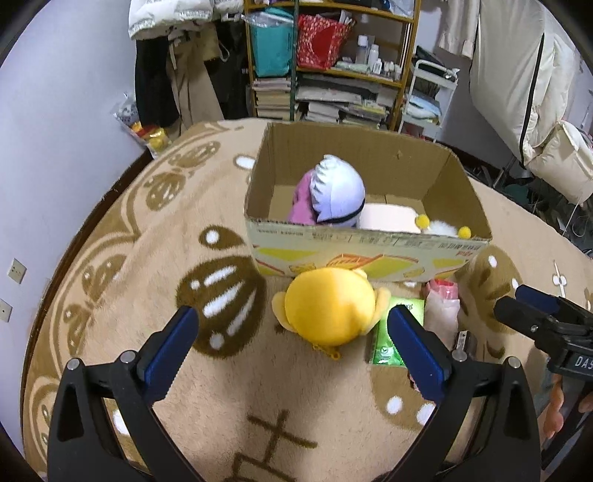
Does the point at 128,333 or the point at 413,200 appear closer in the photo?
the point at 128,333

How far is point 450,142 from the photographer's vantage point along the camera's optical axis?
3.532 ft

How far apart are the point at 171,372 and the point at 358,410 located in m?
0.209

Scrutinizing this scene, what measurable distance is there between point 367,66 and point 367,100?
182mm

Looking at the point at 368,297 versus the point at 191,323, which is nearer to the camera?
the point at 191,323

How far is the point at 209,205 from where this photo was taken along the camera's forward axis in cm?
31.2

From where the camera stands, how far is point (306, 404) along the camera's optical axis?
19.1 centimetres

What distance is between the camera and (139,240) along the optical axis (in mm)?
276

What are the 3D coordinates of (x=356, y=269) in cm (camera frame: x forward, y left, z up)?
(22.9, -6.6, -2.8)

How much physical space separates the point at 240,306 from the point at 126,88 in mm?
1202

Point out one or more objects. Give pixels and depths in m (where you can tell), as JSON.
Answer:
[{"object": "white cart", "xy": [426, 100], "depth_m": 0.778}, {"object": "open cardboard box", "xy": [363, 252], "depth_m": 0.198}, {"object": "lilac wall", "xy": [56, 148]}, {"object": "cluttered bookshelf", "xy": [326, 74], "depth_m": 0.827}, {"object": "cream pack", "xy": [389, 221], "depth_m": 0.242}, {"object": "yellow plush toy", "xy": [328, 308], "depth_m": 0.204}]

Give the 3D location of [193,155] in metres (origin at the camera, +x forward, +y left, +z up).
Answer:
(0.417, 0.206, 0.180)

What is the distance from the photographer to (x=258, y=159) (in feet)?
0.658

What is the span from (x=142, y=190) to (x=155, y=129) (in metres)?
0.753

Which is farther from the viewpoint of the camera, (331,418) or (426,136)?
(426,136)

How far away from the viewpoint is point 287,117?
0.969 meters

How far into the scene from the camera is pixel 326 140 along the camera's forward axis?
25.6 cm

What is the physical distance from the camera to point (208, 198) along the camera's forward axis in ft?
1.052
